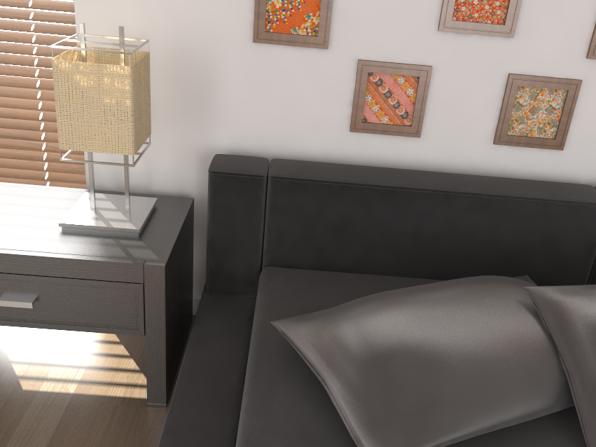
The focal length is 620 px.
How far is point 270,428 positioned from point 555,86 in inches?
46.5

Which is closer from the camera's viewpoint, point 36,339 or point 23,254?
point 23,254

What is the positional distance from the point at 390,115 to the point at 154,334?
0.86 metres

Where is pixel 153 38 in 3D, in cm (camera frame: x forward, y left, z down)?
(165, 38, -49)

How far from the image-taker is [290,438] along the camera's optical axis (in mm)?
1140

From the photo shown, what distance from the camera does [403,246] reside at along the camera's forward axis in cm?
169

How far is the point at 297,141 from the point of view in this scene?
5.79 ft

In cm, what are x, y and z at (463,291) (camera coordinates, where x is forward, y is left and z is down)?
(137, -36, 15)

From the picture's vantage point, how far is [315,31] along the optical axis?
1.63 m

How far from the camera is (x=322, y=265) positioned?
172 cm

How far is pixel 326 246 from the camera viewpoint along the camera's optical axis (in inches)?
66.8

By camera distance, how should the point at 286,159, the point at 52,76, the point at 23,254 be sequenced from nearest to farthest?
the point at 23,254 < the point at 286,159 < the point at 52,76

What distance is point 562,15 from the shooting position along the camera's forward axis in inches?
63.2

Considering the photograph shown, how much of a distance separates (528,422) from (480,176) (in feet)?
2.37

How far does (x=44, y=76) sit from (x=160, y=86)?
1.67ft

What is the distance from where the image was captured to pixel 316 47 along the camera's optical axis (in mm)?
1642

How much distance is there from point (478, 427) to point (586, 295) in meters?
0.40

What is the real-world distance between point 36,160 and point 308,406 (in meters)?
1.37

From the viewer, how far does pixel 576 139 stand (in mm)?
1751

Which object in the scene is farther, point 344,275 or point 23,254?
point 344,275

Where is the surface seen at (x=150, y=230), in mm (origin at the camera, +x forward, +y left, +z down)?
(1594, 376, 17)

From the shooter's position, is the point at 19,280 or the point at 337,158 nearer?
the point at 19,280

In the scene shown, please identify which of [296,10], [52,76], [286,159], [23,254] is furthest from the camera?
[52,76]
